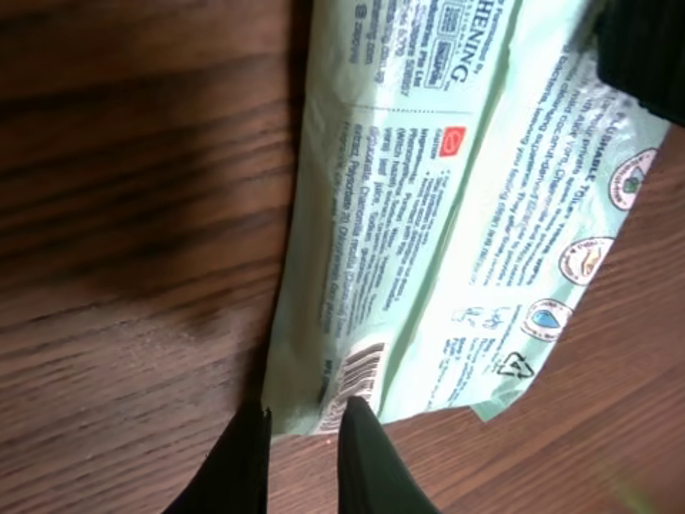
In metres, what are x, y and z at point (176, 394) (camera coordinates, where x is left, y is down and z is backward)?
(0.040, 0.033, -0.108)

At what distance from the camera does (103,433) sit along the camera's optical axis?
10.4 centimetres

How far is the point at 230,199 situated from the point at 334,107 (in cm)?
2.9

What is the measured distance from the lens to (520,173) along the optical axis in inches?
4.03

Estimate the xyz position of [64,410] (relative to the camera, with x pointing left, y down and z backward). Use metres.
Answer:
(0.062, 0.034, -0.098)

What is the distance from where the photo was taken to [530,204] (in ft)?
0.355

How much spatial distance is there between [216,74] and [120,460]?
94 millimetres

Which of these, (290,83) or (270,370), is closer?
(290,83)

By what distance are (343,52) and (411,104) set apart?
0.014m

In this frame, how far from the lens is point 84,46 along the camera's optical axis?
0.071m

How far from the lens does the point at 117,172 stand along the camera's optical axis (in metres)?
0.081

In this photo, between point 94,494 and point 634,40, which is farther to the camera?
point 94,494

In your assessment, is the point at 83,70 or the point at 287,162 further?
the point at 287,162

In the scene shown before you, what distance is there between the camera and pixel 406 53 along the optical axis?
0.242 ft

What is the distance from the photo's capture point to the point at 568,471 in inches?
8.31

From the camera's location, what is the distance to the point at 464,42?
7.7 cm

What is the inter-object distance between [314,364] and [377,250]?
0.092ft
